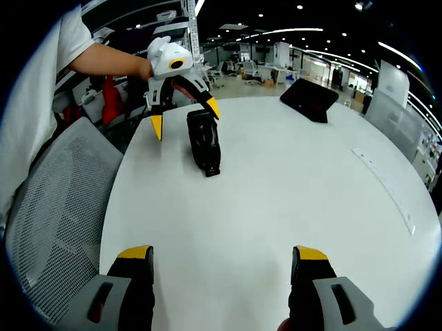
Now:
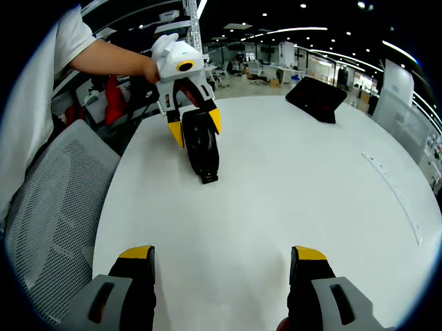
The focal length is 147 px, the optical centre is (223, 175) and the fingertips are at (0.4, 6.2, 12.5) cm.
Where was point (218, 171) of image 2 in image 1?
[219, 167]
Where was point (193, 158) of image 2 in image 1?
[196, 154]
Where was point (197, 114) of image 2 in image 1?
[202, 114]
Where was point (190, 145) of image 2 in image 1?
[194, 142]
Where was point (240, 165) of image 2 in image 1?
[239, 161]
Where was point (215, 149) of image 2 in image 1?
[217, 145]
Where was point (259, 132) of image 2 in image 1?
[255, 131]
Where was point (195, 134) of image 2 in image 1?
[200, 132]
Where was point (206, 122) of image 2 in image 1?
[210, 121]
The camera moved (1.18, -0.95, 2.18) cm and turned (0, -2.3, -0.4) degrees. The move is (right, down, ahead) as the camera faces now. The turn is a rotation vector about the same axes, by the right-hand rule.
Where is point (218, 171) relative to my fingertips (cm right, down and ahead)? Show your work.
In image 1: (219, 167)
Lens distortion: small
Without the rotation = (219, 167) rotated by (0, 2.3, 0.4) degrees = (225, 167)
Parallax in x = 225 - 218 = 7 px, too small to triangulate
Depth ≈ 23.5 cm
Right of the camera = (x - centre x) × depth / focal length = (218 - 223) × 23.5 / 147 = -0.8 cm
Down from the camera = (y - centre y) × depth / focal length = (171 - 175) × 23.5 / 147 = -0.6 cm
From the fingertips = (right, down, depth) - fingertips = (-0.8, -0.6, 23.5) - (0.4, 6.2, 12.5) = (-1.2, -6.8, 11.0) cm
Would the fingertips close on that exact spot? no
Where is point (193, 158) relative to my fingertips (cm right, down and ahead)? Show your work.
In image 1: (196, 154)
Lens distortion: small
Without the rotation = (196, 154) rotated by (0, 2.3, 0.4) degrees = (202, 154)
Parallax in x = 202 - 193 = 9 px, too small to triangulate
Depth ≈ 21.1 cm
Right of the camera = (x - centre x) × depth / focal length = (193 - 223) × 21.1 / 147 = -4.3 cm
Down from the camera = (y - centre y) × depth / focal length = (158 - 175) × 21.1 / 147 = -2.4 cm
From the fingertips = (right, down, depth) - fingertips = (-4.3, -2.4, 21.1) - (0.4, 6.2, 12.5) = (-4.7, -8.6, 8.6) cm
Would the fingertips close on that exact spot? no
